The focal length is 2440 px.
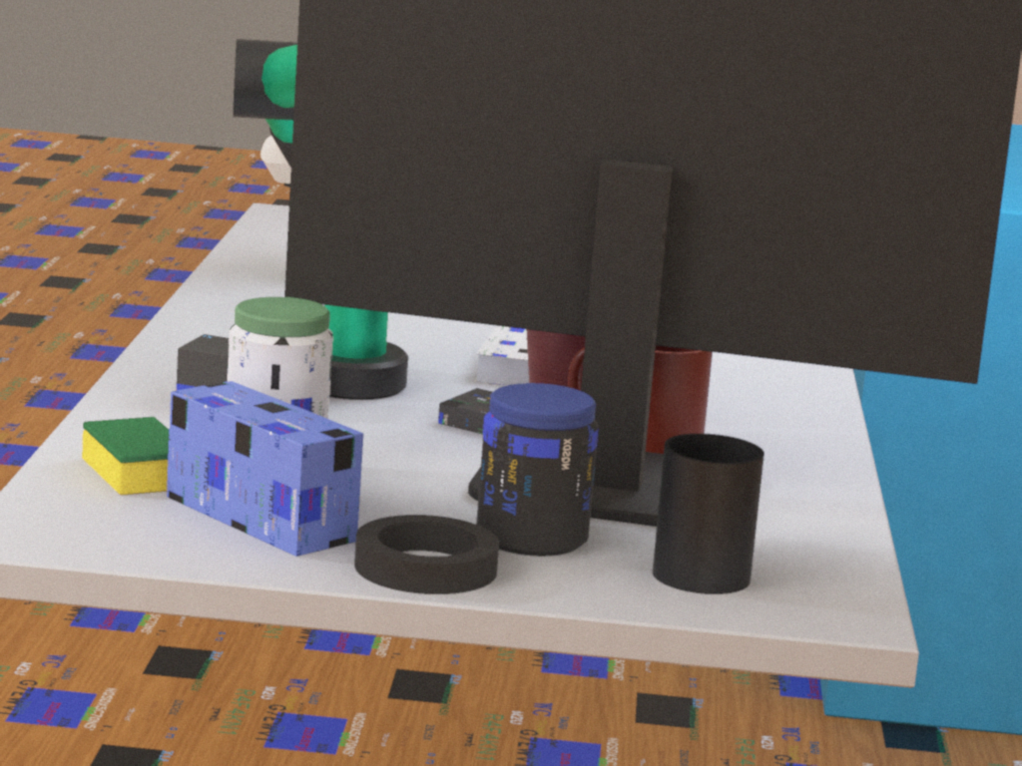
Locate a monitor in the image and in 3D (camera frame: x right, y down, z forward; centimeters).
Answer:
[660,183], at (11.9, -16.0, 195.4)

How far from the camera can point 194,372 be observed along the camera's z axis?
2.184 meters

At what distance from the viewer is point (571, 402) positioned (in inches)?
74.14

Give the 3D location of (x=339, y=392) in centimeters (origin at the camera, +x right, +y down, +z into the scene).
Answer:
(-15.7, 0.9, 224.8)

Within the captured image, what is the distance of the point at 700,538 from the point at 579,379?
1.404 ft

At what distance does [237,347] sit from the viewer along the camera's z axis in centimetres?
196.1

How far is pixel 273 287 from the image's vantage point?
2.637 m

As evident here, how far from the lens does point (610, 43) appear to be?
1.959 m

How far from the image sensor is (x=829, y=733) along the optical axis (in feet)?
10.305

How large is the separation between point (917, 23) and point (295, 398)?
0.573 m

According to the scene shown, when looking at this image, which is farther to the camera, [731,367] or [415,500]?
[731,367]

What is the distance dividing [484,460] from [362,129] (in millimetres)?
315

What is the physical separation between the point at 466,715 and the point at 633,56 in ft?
4.424

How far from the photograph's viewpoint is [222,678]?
316.4cm

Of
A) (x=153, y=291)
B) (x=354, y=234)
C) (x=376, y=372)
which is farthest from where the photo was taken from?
(x=153, y=291)

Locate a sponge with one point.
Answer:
(128, 453)

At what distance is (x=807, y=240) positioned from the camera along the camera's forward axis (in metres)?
1.970

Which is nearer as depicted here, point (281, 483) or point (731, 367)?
point (281, 483)

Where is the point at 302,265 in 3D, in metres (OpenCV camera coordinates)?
(-0.175, -0.099, 2.057)
